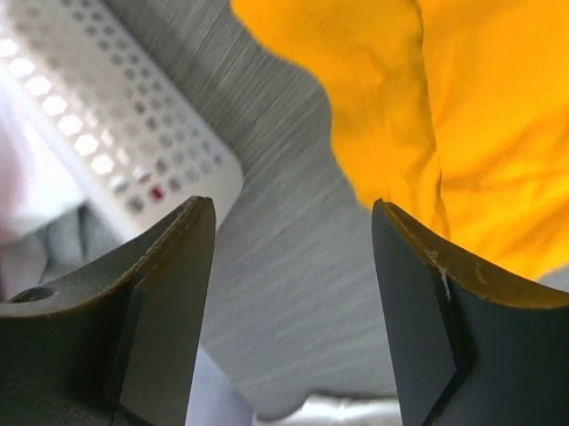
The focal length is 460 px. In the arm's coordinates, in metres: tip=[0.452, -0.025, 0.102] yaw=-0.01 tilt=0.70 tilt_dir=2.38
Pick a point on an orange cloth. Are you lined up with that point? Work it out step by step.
Orange cloth: at (478, 16)
Going straight down, the gripper lands at: (375, 139)
Offset right in the picture ≈ 0.035 m
Offset up in the picture ≈ 0.055 m
Picture right, in the arm's axes = (cos(yaw), sin(yaw)) = (cos(-0.01), sin(-0.01)) = (1.000, -0.010)
Picture up, in the arm's axes = (-sin(yaw), cos(yaw)) = (0.010, 1.000)
Move = offset right * picture right + offset up * picture up = 0.035 * (1.000, -0.010) + 0.055 * (0.010, 1.000) = (0.036, 0.055) m
New position = tip + move = (0.452, -0.025) + (0.036, 0.055) = (0.488, 0.030) m
Distance to move = sqrt(0.036^2 + 0.055^2) = 0.066 m
Lined up (within 0.02 m)? 0.066 >= 0.02, so no
